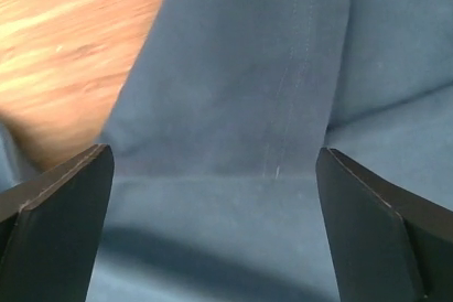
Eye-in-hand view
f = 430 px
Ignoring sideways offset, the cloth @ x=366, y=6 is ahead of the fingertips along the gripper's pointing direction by 4.8 centimetres.
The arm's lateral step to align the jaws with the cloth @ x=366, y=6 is 5.6 centimetres right.
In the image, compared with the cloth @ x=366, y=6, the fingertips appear lower.
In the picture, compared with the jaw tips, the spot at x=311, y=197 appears lower.
